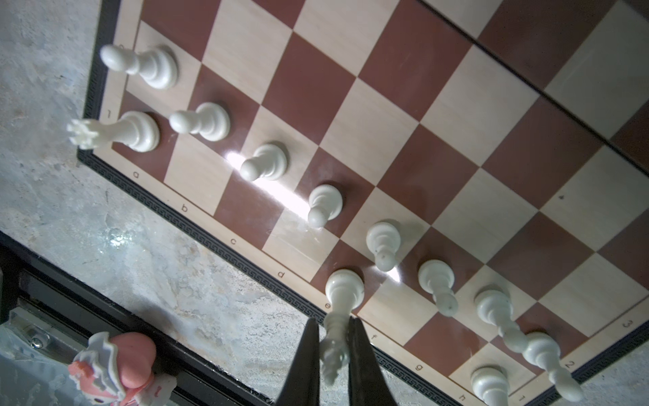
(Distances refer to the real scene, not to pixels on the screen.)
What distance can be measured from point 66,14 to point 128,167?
0.08m

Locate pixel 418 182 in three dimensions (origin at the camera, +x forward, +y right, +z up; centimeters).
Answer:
(10.1, 3.8, 0.7)

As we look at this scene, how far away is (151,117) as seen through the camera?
11.1cm

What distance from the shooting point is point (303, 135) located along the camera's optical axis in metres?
0.10

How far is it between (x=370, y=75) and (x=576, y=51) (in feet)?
0.23

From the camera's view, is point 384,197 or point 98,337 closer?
point 384,197

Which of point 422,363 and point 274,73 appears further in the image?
point 422,363

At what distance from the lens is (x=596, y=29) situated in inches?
3.07

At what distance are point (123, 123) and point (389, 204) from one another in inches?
4.93

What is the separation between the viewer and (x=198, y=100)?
0.11 metres

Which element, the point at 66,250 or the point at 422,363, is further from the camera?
the point at 66,250

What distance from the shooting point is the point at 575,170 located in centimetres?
9.1

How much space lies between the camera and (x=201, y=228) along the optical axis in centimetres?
12.6

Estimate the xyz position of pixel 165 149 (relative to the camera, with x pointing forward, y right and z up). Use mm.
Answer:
(116, -85, 24)

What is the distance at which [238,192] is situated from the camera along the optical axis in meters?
0.12

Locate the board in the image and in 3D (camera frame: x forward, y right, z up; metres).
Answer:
(456,140), at (0.094, 0.051, 0.023)

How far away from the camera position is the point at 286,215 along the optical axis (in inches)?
4.54

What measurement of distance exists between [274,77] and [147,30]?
0.199ft
